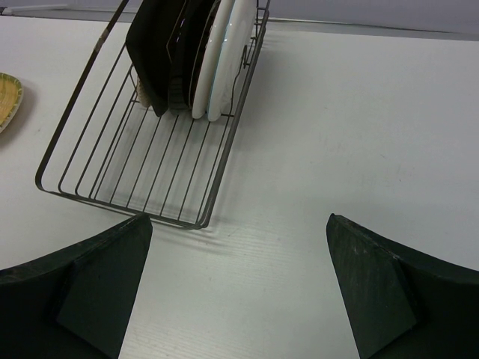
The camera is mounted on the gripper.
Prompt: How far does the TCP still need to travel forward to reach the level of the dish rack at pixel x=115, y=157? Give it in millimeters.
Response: 287 millimeters ahead.

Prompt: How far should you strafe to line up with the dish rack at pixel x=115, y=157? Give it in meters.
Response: 0.217 meters left, more or less.

